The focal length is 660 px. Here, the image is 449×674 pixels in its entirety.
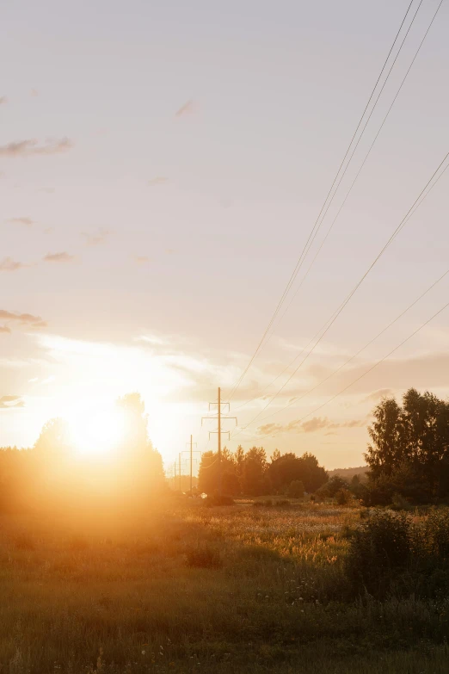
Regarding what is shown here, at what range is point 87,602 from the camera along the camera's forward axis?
15.3m

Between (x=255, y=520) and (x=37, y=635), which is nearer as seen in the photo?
(x=37, y=635)

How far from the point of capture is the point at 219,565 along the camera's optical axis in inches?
868

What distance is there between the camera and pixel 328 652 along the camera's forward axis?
39.1 feet

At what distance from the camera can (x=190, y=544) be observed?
2530cm

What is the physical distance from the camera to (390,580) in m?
16.4

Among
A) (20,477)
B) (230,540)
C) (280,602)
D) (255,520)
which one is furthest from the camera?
(20,477)

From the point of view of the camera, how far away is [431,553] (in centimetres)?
1753

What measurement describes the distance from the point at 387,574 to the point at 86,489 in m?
60.5

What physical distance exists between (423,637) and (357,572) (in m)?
4.10

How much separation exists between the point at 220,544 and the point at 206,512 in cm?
3162

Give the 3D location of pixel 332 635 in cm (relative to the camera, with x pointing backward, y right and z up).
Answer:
(-1314, 216, -597)

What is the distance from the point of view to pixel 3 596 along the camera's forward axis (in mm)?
16469

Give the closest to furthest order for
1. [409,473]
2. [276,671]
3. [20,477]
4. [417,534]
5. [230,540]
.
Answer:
[276,671] → [417,534] → [230,540] → [20,477] → [409,473]

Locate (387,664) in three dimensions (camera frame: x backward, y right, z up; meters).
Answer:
(-10.83, 2.69, -5.39)

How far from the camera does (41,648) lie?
11.8 metres

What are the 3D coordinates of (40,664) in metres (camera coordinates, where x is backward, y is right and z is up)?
(-11.09, -3.10, -5.53)

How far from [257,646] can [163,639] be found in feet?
5.94

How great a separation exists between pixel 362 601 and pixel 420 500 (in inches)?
2614

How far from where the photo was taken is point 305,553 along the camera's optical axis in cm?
2422

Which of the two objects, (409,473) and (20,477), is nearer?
(20,477)

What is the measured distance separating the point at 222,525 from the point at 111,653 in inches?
1117

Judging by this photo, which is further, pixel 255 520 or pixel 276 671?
pixel 255 520
